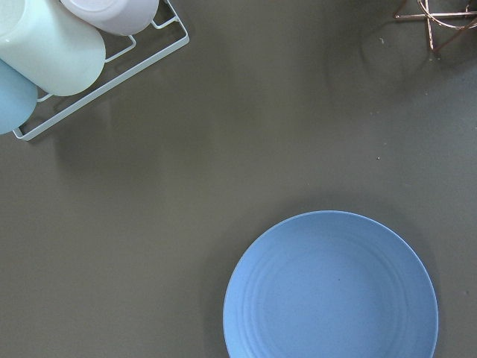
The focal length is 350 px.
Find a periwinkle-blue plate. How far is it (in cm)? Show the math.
Position in the image: (332, 288)
Endpoints: (228, 284), (432, 284)
Apparent span = 432 − 228 = 204 px
Actual span ≈ 21.9 cm
Depth = focal length × actual span / apparent span = 350 × 21.9 / 204 = 37.6 cm
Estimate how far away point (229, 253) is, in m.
0.396
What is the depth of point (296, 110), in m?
0.403
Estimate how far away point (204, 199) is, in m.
0.399
